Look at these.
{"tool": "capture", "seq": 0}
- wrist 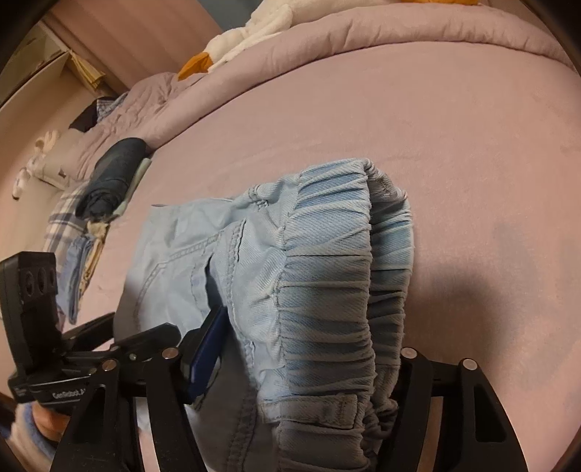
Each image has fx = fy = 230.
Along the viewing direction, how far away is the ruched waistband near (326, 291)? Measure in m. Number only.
0.068

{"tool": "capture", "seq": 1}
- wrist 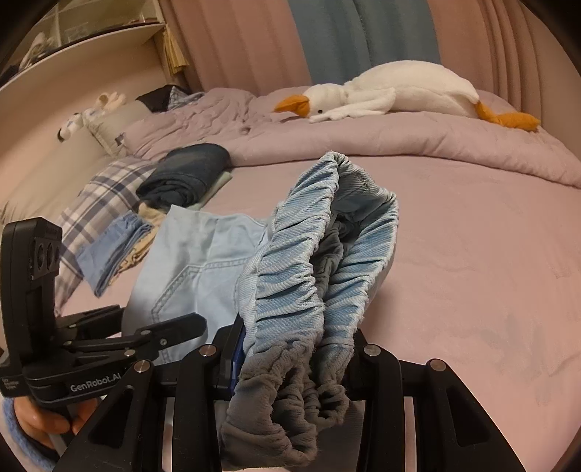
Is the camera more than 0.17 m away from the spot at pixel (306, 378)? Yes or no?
No.

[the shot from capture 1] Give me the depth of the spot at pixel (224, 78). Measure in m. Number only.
1.146

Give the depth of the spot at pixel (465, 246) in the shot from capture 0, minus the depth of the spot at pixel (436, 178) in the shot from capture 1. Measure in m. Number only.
-0.264

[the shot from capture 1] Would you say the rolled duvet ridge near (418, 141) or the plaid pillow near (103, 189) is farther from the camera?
plaid pillow

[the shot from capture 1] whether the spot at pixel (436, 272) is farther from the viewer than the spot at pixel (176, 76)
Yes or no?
No.

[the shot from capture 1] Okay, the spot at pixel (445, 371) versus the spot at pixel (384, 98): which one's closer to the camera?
spot at pixel (445, 371)

